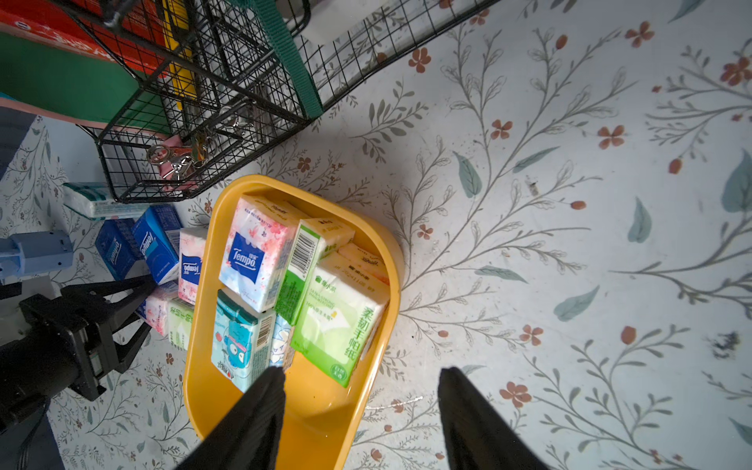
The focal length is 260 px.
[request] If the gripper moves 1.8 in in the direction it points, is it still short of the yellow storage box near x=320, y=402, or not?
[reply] Yes.
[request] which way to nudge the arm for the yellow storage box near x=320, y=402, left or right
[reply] Left.
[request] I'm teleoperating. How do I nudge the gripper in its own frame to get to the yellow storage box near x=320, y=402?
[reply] 1.8 in left, 7.2 in down and 4.2 in forward.
